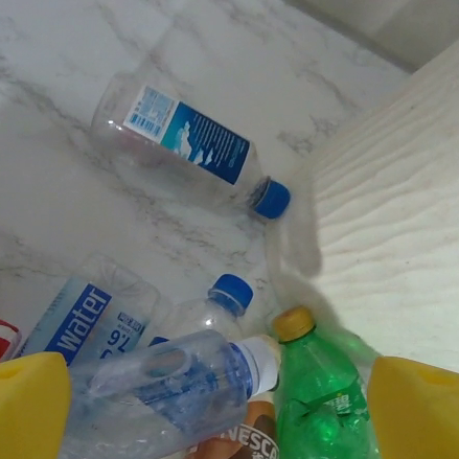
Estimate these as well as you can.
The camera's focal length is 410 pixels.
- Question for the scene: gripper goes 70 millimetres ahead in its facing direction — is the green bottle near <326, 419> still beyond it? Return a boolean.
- True
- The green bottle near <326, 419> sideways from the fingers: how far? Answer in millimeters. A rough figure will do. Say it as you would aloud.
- Right: sixty-eight millimetres
